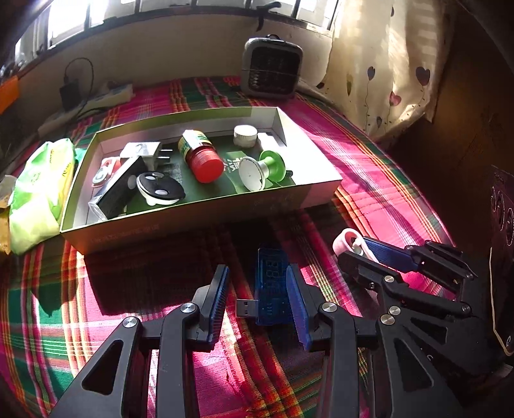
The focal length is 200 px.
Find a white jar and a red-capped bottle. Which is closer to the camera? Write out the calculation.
White jar: pixel (245, 135), depth ≈ 21.1 cm
Red-capped bottle: pixel (200, 154), depth ≈ 16.4 cm
Comparison: 16.4 < 21.1
Closer: red-capped bottle
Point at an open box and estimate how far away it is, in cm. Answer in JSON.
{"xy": [193, 222], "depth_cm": 13.9}
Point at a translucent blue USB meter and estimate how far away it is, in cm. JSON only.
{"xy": [273, 282], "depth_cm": 12.4}
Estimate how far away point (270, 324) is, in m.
0.11
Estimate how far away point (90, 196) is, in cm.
14.8
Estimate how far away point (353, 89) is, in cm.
44.1
